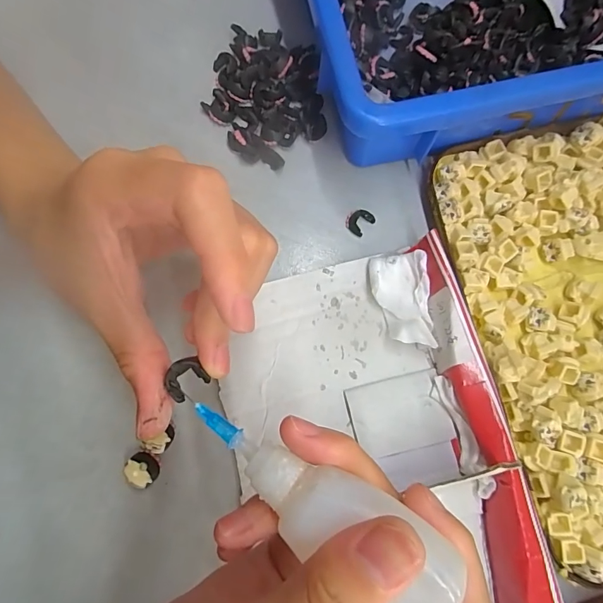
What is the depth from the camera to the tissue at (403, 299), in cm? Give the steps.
Edges: (396, 253), (408, 343)
Real size across the view ≈ 5.0 cm
Apparent size = √((408 - 396)² + (343 - 253)²) = 91 px
Focal length ≈ 410 px
Depth = focal length × real size / apparent size = 410 × 5.0 / 91 = 22.5 cm
